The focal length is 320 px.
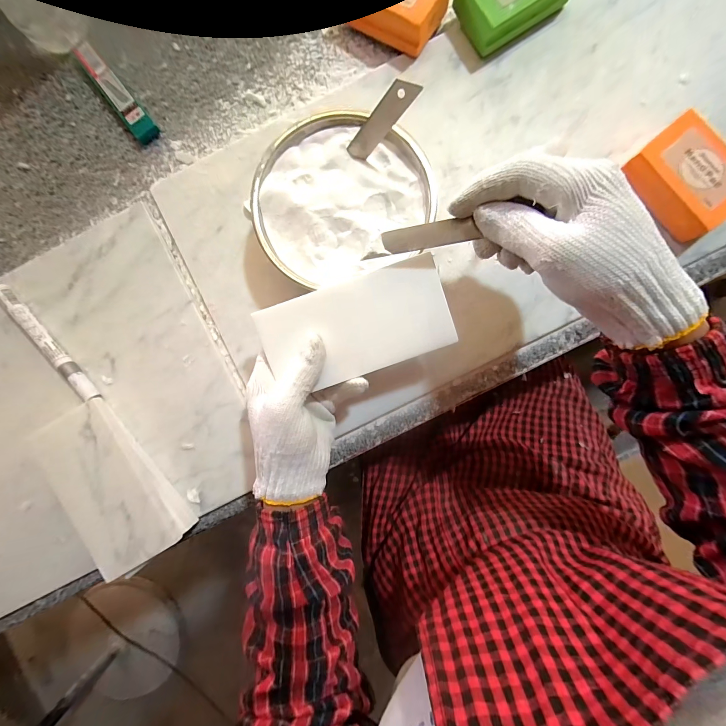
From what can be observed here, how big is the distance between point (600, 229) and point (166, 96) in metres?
0.416

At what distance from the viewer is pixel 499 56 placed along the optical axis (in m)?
0.313

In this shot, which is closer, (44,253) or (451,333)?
(451,333)

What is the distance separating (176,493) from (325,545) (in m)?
0.157

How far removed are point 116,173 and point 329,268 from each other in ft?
0.851

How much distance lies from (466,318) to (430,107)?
0.208 m

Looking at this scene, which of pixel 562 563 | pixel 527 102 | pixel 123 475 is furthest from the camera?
pixel 527 102

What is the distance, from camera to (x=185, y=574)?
3.841 ft

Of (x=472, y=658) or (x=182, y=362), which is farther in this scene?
(x=182, y=362)

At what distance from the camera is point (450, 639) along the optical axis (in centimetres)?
19.8

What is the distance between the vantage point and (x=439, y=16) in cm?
30.8

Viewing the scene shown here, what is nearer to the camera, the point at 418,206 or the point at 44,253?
the point at 418,206

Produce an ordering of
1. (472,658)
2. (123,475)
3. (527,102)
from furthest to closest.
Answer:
(527,102) > (123,475) > (472,658)

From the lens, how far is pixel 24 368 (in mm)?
312

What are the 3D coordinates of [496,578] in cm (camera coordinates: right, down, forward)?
(9.9, 15.9, 23.7)

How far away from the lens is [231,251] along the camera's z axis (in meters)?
0.314

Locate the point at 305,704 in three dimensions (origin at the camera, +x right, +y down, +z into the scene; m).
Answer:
(-0.041, 0.244, 0.228)

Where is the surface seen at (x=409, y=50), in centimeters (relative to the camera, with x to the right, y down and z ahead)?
(4.4, -29.9, 30.6)

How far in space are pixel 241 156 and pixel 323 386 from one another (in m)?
0.248

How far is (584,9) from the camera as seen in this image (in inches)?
12.19

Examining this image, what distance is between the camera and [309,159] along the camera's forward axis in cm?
26.8

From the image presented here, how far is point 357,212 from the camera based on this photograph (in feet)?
0.878

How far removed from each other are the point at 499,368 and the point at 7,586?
54.8 cm
